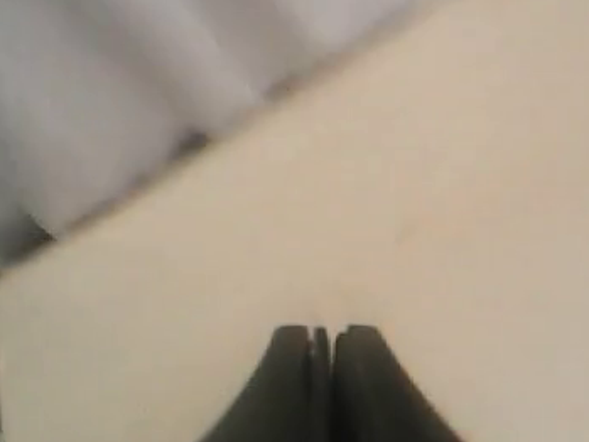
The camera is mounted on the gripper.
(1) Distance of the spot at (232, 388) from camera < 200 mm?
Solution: No.
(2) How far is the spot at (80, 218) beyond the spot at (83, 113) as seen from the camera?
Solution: 72 mm.
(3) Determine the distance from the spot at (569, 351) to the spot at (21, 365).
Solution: 313 mm.
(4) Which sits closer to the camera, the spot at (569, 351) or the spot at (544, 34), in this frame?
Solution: The spot at (569, 351).
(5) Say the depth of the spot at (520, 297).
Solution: 346 mm.
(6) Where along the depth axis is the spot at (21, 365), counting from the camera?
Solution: 490 mm.
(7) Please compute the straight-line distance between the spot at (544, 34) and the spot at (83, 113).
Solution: 233 mm.
